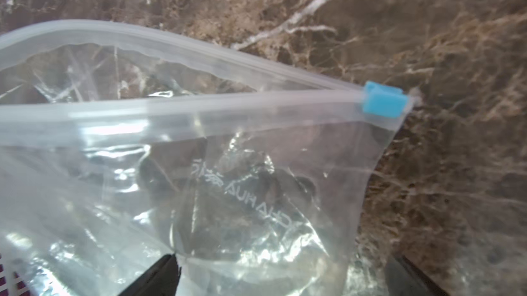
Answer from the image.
**left/right + up/down from the gripper axis to the blue slider located at (385, 100)**
right 4.9cm and up 6.0cm

**would 6cm of forward travel leave the gripper short of the blue slider located at (385, 100)**
no

